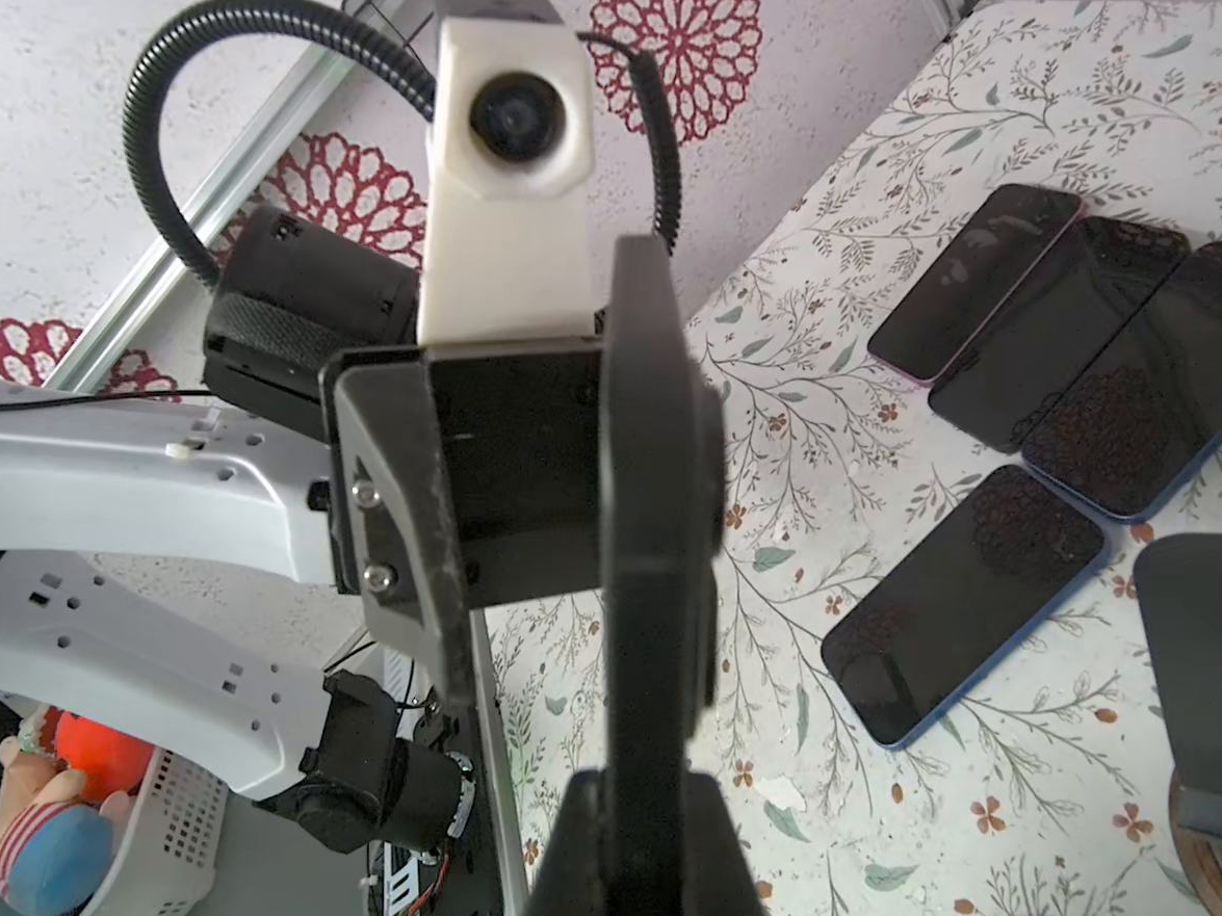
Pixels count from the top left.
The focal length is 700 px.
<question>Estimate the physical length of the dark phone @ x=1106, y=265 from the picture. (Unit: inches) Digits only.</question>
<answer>5.8</answer>
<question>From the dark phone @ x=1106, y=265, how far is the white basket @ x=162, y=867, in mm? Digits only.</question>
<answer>937</answer>
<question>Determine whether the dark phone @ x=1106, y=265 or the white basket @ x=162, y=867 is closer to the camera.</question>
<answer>dark phone</answer>
